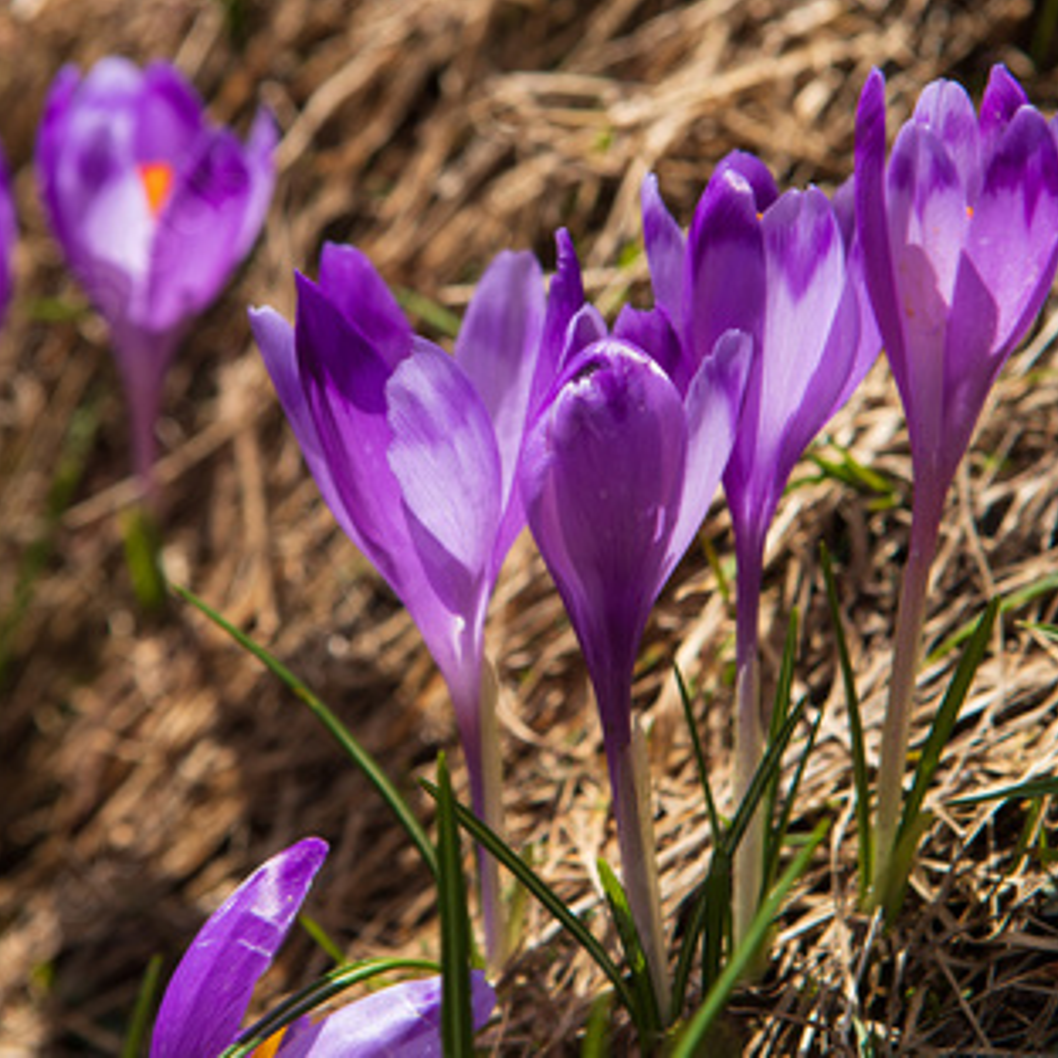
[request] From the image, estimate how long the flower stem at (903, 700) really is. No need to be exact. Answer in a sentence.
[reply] The span of the flower stem at (903, 700) along its longest direction is 2 in.
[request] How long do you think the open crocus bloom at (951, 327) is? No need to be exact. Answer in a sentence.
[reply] At its longest, the open crocus bloom at (951, 327) measures roughly 4 in.
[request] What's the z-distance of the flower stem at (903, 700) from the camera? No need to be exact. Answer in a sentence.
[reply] The flower stem at (903, 700) appears at a camera distance of 12 in.
